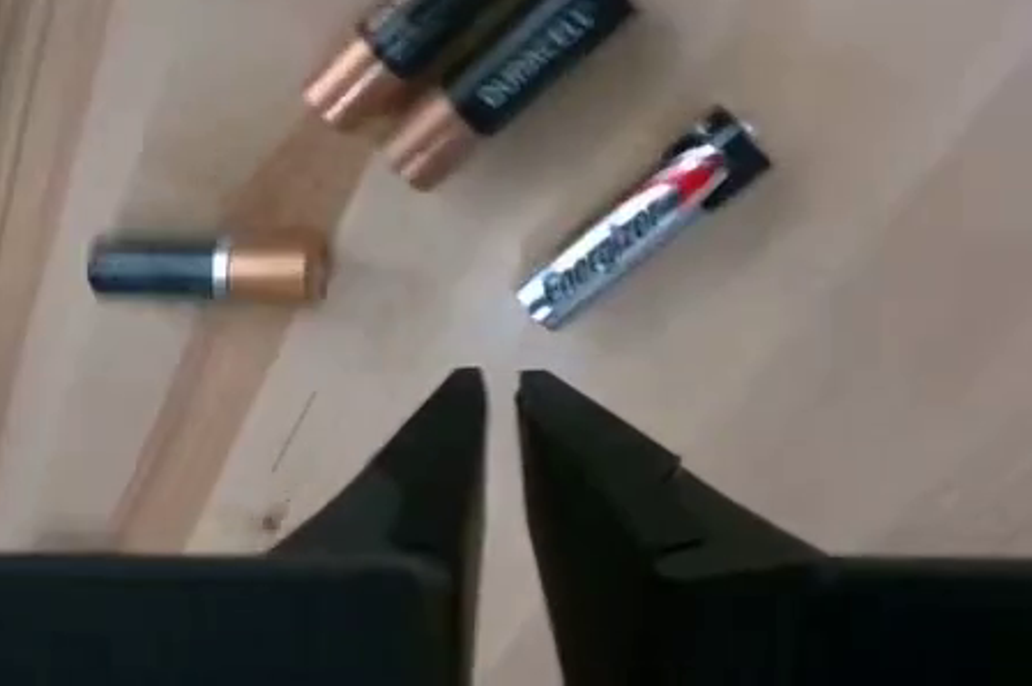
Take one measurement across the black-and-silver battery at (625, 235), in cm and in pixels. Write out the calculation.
True span ≈ 5.0 cm
Edges: (531, 317), (751, 128)
Apparent span = √((751 − 531)² + (317 − 128)²) = 290 px
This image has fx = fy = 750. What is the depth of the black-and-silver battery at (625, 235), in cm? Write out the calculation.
Distance from the camera = focal length × true span ÷ apparent span = 750 × 5.0 ÷ 290 = 12.9 cm
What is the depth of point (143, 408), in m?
0.185
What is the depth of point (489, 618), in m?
0.193
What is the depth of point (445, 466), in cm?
7.3
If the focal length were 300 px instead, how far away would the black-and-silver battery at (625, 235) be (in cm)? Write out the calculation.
Distance from the camera = focal length × true span ÷ apparent span = 300 × 5.0 ÷ 290 = 5.2 cm
